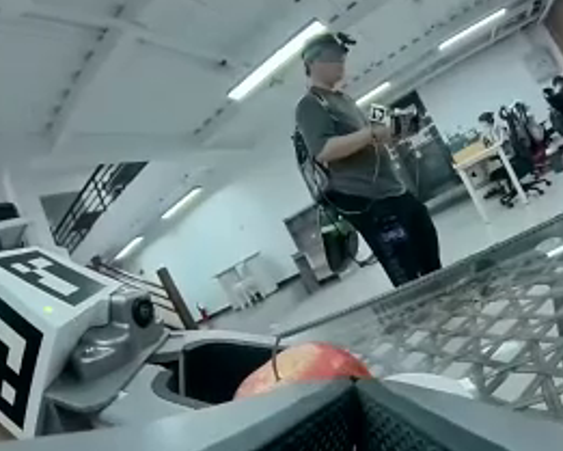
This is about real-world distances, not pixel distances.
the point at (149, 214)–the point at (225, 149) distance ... 158.5 centimetres
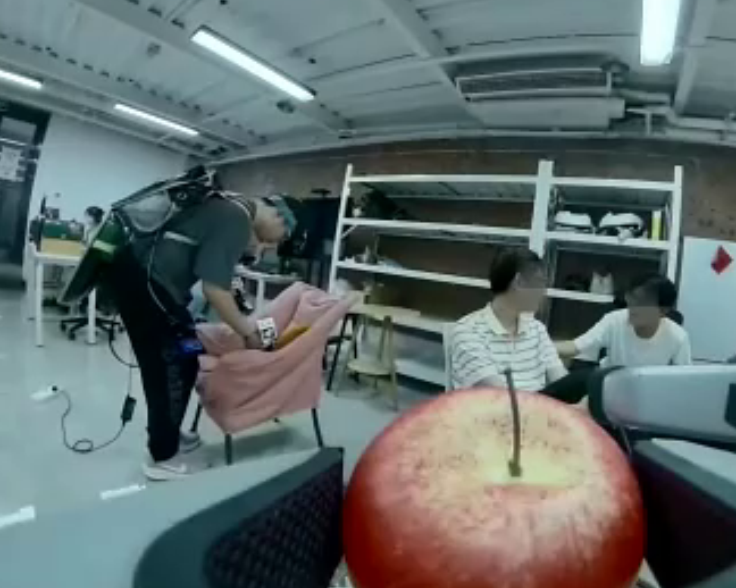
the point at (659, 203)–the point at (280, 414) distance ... 299.7 centimetres
